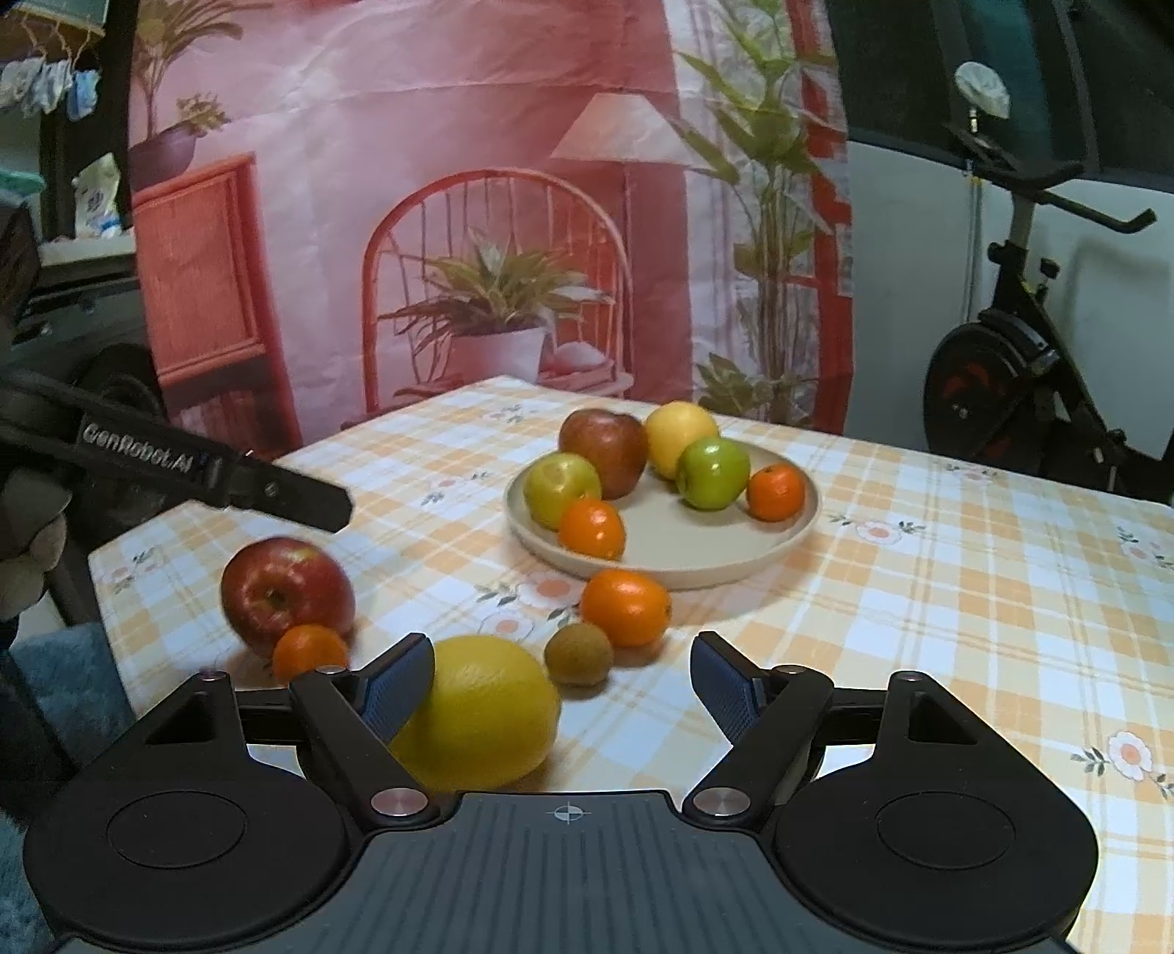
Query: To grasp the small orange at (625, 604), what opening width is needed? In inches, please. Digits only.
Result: 1.6
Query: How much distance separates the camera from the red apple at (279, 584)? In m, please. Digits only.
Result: 0.229
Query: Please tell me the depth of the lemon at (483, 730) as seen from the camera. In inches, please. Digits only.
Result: 5.9
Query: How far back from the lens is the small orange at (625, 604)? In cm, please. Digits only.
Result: 23.3
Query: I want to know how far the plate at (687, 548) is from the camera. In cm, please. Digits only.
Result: 31.1
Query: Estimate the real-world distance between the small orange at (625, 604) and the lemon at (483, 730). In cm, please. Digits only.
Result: 9.9
